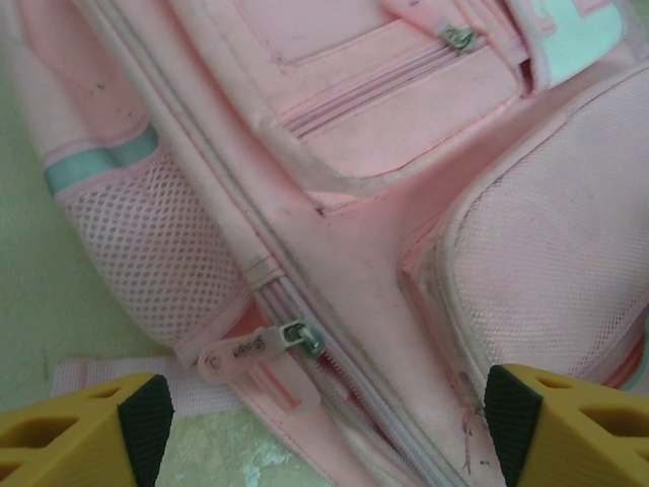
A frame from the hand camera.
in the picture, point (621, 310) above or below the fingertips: above
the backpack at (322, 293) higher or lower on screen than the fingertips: higher
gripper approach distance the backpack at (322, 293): 5 centimetres
